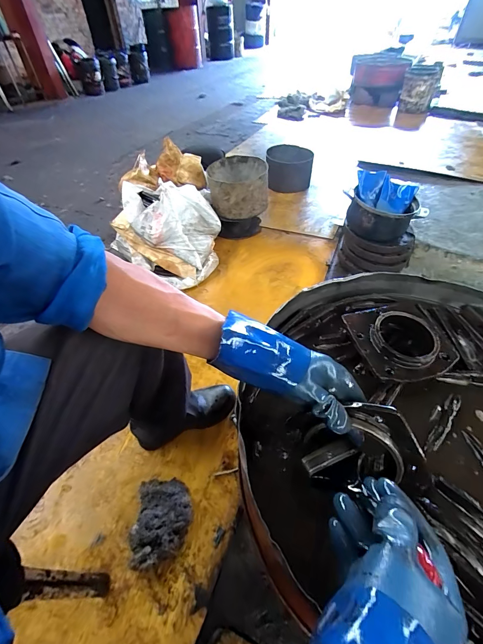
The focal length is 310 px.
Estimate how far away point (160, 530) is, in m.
0.65
